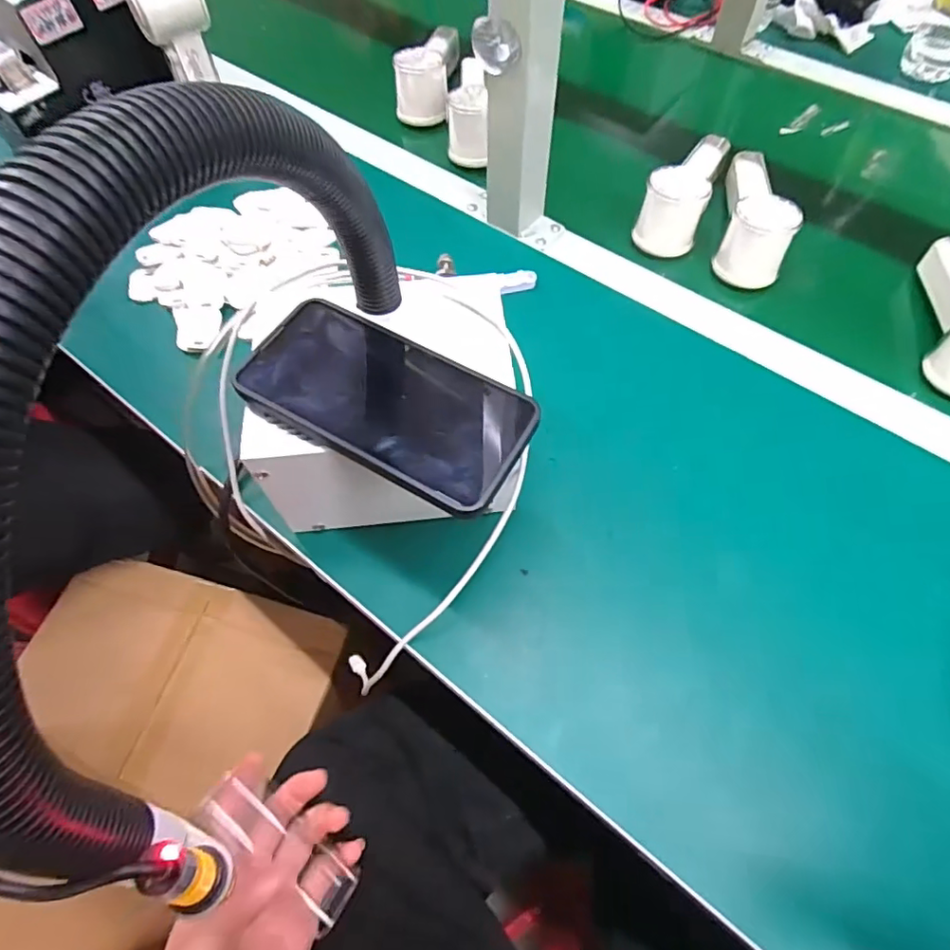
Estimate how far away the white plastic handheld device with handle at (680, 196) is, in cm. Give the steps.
Opposite edges: (707, 135), (660, 258)
Physical size across the view: about 12.5 cm
Size in pixels = sqrt((707 - 660)^2 + (258 - 135)^2) = 132 px
Focal length: about 580 px
Distance = focal length * physical size / size in pixels = 580 * 12.5 / 132 = 54.9 cm
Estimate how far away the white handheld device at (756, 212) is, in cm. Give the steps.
Opposite edges: (761, 153), (737, 288)
Physical size across the view: about 12.6 cm
Size in pixels = sqrt((761 - 737)^2 + (288 - 153)^2) = 137 px
Distance = focal length * physical size / size in pixels = 580 * 12.6 / 137 = 53.3 cm
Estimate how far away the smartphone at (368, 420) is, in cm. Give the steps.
Opposite edges: (263, 340), (514, 467)
Physical size across the view: about 15.6 cm
Size in pixels = sqrt((514 - 263)^2 + (467 - 340)^2) = 281 px
Distance = focal length * physical size / size in pixels = 580 * 15.6 / 281 = 32.2 cm
